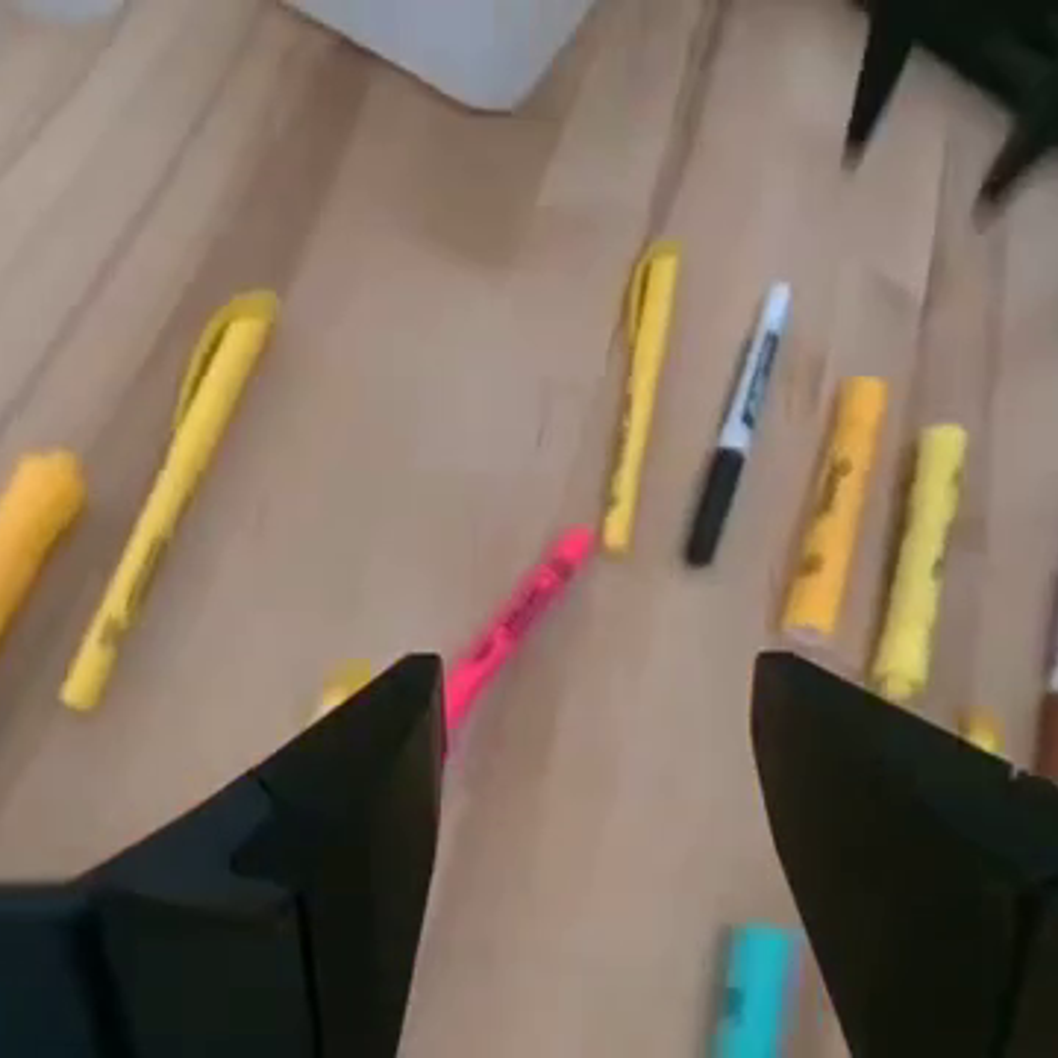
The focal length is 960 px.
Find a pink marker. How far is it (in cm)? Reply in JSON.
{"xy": [542, 589], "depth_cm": 30.4}
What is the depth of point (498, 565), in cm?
30.8
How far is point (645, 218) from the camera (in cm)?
38.3
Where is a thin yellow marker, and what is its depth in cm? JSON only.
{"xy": [227, 351], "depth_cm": 28.5}
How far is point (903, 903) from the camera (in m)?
0.07
